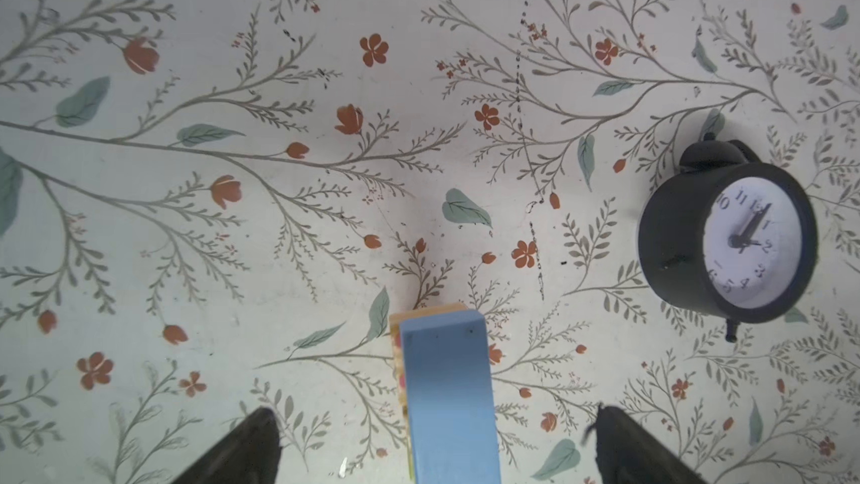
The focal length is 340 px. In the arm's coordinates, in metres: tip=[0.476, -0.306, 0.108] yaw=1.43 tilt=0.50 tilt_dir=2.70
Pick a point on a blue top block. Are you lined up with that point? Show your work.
Blue top block: pixel (450, 406)
Where the gripper would land: (432, 406)
Offset right in the image ≈ 0.005 m
Offset up in the image ≈ -0.001 m
Image right, in the arm's axes = (cos(yaw), sin(yaw)) = (cos(1.43), sin(1.43)) = (0.140, 0.990)
Image up, in the arm's axes = (-sin(yaw), cos(yaw)) = (-0.990, 0.140)
Move = offset right × image right + offset up × image up = 0.005 × (0.140, 0.990) + (-0.001) × (-0.990, 0.140) = (0.002, 0.005) m
New position = tip + move = (0.476, -0.306) + (0.002, 0.005) = (0.478, -0.301) m
Length of the move = √(0.002² + 0.005²) = 0.005 m
Lined up (within 0.02 m)? 0.005 < 0.02, so yes
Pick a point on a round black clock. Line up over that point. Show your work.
Round black clock: pixel (728, 244)
Where the gripper would land: (432, 406)
Offset right in the image ≈ 0.188 m
Offset up in the image ≈ 0.046 m
Image right, in the arm's axes = (cos(yaw), sin(yaw)) = (cos(1.43), sin(1.43)) = (0.140, 0.990)
Image up, in the arm's axes = (-sin(yaw), cos(yaw)) = (-0.990, 0.140)
Move = offset right × image right + offset up × image up = 0.188 × (0.140, 0.990) + 0.046 × (-0.990, 0.140) = (-0.019, 0.193) m
New position = tip + move = (0.476, -0.306) + (-0.019, 0.193) = (0.457, -0.113) m
Length of the move = √((-0.019)² + 0.193²) = 0.194 m
Lined up already (within 0.02 m)? 0.194 ≥ 0.02, so no
